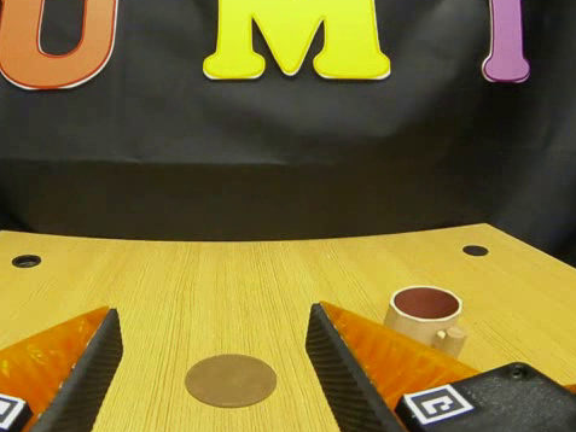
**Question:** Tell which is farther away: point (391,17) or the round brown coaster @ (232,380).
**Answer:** point (391,17)

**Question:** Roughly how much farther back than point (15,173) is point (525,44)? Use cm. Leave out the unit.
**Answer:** 9.5

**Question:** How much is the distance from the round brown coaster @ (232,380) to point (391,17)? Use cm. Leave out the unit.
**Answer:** 70.9

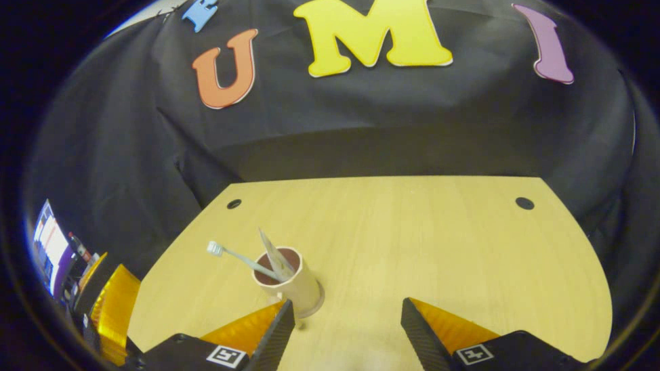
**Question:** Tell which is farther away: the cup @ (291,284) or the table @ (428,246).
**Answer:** table

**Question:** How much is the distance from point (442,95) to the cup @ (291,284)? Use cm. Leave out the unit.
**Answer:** 49.4

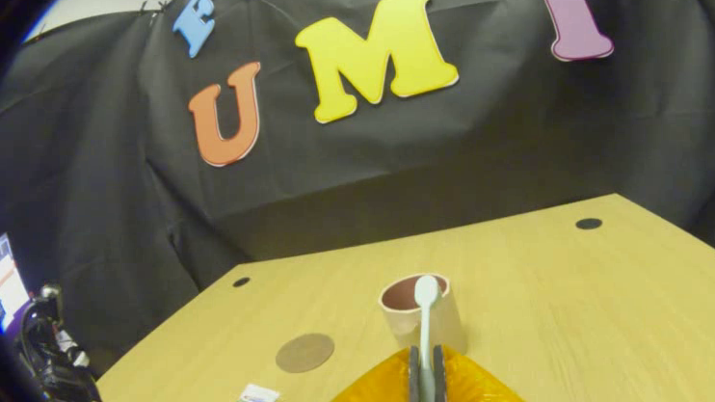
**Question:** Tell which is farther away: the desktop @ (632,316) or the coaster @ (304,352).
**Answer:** coaster

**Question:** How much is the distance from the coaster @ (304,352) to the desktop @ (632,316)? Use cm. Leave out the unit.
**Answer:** 41.6

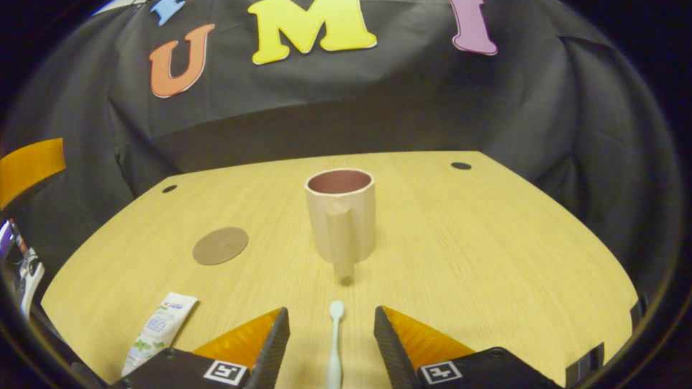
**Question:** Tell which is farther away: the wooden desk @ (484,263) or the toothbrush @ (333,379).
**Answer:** wooden desk

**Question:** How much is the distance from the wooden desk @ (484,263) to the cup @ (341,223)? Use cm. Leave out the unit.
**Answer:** 18.1

